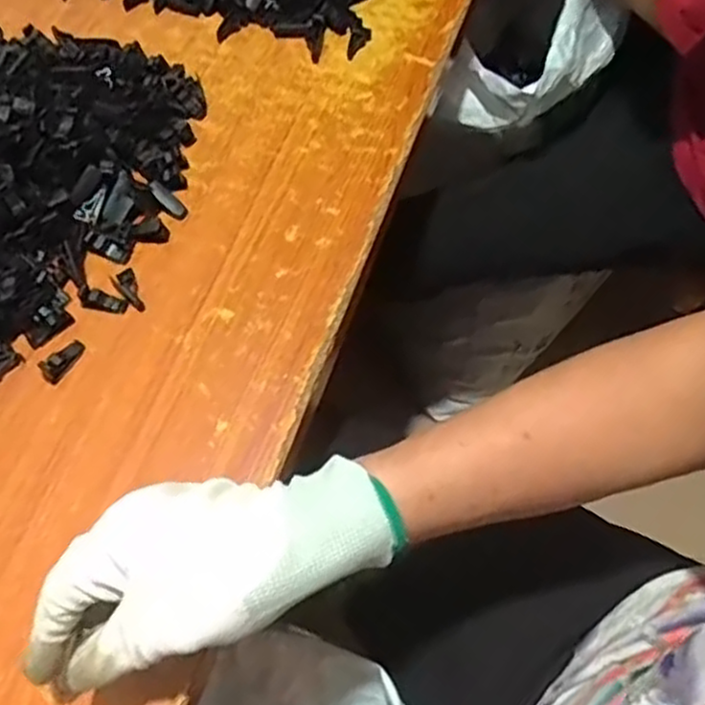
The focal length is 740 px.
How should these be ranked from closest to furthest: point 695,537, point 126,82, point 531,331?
point 695,537, point 126,82, point 531,331

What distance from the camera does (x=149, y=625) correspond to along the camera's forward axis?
1.026 ft

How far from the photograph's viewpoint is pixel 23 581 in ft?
1.33

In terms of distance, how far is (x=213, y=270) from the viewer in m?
0.49

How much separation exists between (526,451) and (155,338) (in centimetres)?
25.1

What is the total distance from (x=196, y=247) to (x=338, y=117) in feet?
0.49

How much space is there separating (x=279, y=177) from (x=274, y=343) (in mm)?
133

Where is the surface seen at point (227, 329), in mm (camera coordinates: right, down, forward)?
(-79, -15, 471)

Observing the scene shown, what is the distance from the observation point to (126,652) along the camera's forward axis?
12.46 inches

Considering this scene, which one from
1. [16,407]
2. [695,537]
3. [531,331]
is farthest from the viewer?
[531,331]

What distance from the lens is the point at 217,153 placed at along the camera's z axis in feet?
1.77

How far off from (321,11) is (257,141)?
132 millimetres

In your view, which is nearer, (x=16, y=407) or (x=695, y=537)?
(x=16, y=407)

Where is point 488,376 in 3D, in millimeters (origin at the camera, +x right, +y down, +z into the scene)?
(185, 33, 1012)

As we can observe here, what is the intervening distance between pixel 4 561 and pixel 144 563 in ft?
0.47

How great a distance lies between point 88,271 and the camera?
0.49 metres

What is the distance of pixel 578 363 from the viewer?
1.169 ft

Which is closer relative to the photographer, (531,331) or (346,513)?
(346,513)

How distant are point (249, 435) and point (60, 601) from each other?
0.478 ft

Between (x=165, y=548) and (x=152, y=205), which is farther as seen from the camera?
(x=152, y=205)

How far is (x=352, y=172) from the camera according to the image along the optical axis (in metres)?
0.53

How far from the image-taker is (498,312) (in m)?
0.97

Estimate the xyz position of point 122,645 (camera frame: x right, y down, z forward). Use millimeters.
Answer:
(-98, 125, 317)
